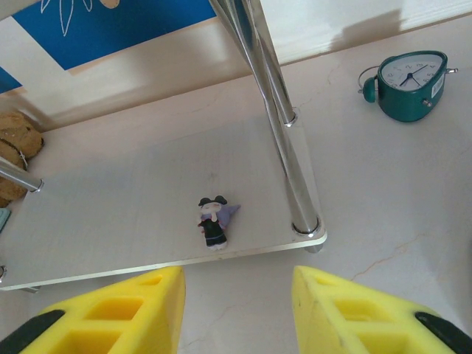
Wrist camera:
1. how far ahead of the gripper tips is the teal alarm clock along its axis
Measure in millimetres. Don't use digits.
three hundred thirty millimetres
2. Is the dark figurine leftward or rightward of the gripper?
left
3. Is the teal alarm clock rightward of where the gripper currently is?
yes
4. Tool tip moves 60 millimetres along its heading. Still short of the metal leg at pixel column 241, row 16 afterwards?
yes
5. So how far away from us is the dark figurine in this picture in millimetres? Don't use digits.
three hundred nineteen millimetres
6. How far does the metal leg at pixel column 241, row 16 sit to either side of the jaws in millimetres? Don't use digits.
right by one millimetre
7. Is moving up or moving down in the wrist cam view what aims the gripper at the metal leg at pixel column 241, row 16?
up
